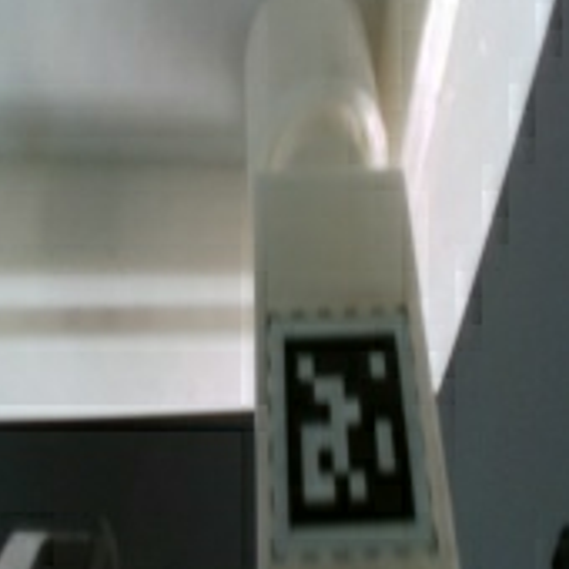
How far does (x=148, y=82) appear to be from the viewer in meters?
0.139

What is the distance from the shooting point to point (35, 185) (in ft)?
0.475

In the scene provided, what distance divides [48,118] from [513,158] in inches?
5.34

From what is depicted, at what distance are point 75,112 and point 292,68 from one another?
2.39 inches

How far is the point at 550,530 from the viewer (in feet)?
0.900

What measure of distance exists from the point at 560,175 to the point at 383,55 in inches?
2.83

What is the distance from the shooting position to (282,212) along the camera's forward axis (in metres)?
0.102

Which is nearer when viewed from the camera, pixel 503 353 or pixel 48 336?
pixel 48 336

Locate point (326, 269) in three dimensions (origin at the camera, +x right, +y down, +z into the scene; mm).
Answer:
(8, -2, 98)

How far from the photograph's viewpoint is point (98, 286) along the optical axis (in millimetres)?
135

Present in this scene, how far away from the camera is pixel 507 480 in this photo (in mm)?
249

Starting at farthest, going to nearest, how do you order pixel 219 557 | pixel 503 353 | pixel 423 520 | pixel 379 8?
1. pixel 219 557
2. pixel 503 353
3. pixel 379 8
4. pixel 423 520

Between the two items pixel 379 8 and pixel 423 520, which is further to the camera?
pixel 379 8

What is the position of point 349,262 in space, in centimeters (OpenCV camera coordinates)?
(1.2, -0.2, 9.9)

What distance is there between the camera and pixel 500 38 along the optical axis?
0.367 feet

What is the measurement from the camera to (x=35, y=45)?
5.21 inches

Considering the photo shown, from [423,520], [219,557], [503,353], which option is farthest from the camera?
[219,557]

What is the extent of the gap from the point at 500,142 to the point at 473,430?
122 millimetres

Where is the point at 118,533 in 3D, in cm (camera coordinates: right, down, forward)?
(-7.3, 6.2, 23.7)

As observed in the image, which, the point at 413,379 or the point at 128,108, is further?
the point at 128,108

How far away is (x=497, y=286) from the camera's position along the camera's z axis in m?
0.189

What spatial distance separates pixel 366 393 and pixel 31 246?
0.092 meters

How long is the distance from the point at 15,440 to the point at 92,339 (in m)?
0.083
